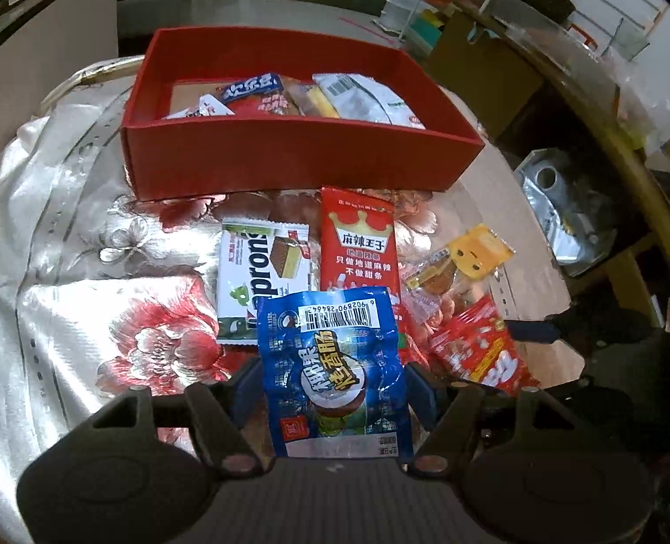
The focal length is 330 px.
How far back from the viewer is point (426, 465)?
57 mm

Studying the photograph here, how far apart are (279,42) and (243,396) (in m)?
0.340

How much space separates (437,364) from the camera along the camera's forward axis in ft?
0.706

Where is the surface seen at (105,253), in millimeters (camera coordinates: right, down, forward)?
(-151, -15, 177)

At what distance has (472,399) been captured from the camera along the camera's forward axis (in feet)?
0.282

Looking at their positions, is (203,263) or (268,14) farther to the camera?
(268,14)

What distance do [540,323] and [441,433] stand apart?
19.7cm

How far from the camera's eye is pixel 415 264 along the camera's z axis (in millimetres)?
253

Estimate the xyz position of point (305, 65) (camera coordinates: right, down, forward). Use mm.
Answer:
(-33, -236, 318)

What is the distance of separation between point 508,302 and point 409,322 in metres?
0.119

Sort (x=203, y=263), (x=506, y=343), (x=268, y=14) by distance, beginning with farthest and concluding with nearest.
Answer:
(x=268, y=14) > (x=506, y=343) > (x=203, y=263)

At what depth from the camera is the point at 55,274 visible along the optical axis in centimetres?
15.7

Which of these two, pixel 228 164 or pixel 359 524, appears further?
pixel 228 164

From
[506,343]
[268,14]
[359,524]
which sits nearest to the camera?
[359,524]

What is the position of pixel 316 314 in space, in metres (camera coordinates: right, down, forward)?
(-0.009, 0.020, 0.154)

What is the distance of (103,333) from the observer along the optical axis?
0.513ft

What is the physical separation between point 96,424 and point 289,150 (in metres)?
0.194

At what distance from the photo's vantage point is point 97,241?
178 mm

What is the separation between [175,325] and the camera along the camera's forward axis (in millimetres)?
175

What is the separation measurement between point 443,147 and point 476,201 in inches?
4.07

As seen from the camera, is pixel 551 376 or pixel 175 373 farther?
pixel 551 376

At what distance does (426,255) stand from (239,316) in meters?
0.160

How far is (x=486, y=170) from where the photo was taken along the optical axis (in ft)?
1.199
